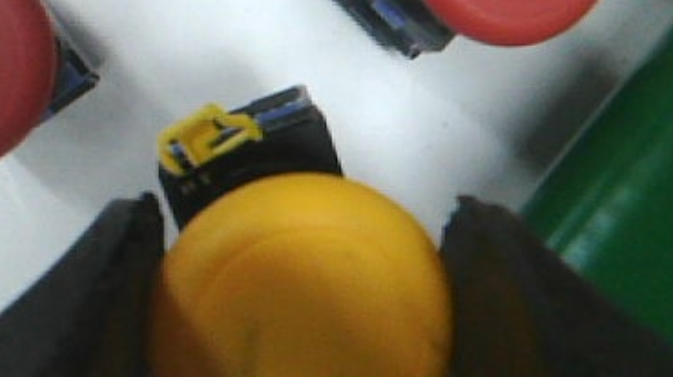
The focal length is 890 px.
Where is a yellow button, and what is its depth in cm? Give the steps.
Pixel: (300, 315)
Opposite edges: (150, 327), (449, 327)
Span in the image = 449 − 150 = 299 px
Physical span ≈ 3.8 cm
Depth = focal length × physical span / span in the image = 890 × 3.8 / 299 = 11.3 cm
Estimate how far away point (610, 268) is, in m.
0.166
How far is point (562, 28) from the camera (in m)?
0.158
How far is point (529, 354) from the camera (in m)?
0.092
